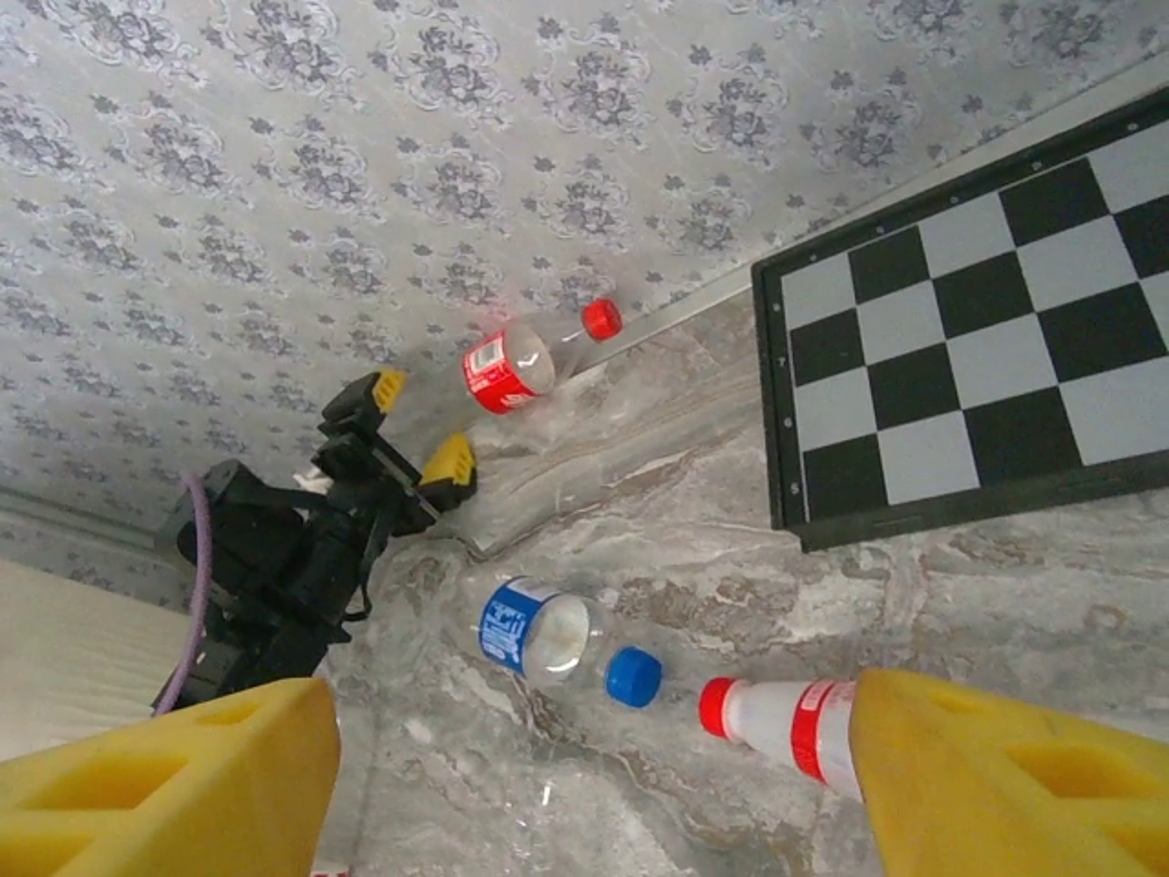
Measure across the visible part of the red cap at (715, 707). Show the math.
Physical size ≈ 2.8 cm
Edge pixels: (711, 733), (720, 677)
Size in the image = sqrt((720 - 711)^2 + (733 - 677)^2) = 57 px
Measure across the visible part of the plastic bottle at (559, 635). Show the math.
Physical size ≈ 5.9 cm
Edge pixels: (541, 689), (574, 594)
Size in the image = sqrt((574 - 541)^2 + (689 - 594)^2) = 101 px
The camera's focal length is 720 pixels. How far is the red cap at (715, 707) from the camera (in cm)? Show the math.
Depth = focal length * physical size / size in the image = 720 * 2.8 / 57 = 35.4 cm
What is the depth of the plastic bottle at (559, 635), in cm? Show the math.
Depth = focal length * physical size / size in the image = 720 * 5.9 / 101 = 42.1 cm
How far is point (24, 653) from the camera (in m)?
0.474
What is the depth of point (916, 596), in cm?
35.1
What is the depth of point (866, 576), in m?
0.370
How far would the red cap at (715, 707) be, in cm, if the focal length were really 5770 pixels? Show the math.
Depth = focal length * physical size / size in the image = 5770 * 2.8 / 57 = 283.4 cm
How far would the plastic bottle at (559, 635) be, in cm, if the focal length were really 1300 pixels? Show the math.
Depth = focal length * physical size / size in the image = 1300 * 5.9 / 101 = 75.9 cm
